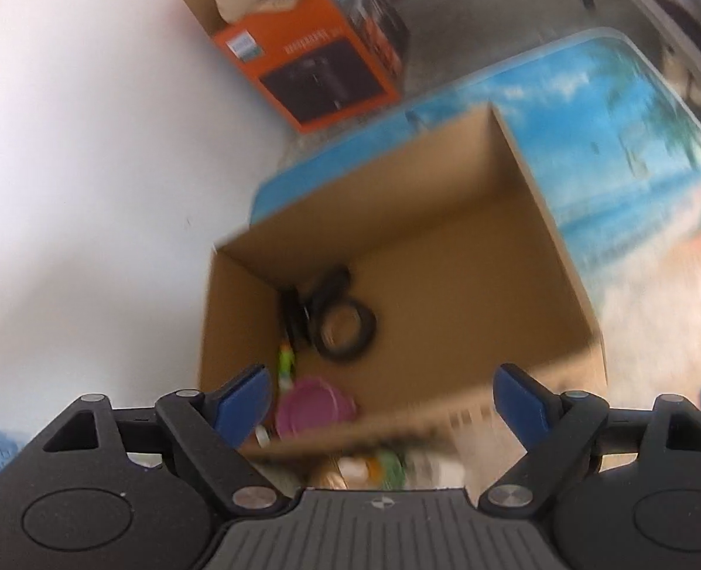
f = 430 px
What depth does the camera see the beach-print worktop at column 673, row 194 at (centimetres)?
29.4 centimetres
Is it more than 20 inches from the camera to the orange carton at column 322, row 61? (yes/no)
yes
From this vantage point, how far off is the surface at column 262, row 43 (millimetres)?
1170 millimetres
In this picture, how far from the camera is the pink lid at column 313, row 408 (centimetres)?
40.0 centimetres
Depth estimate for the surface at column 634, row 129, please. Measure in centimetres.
33.9 centimetres
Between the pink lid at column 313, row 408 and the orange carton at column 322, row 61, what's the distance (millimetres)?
1141 millimetres
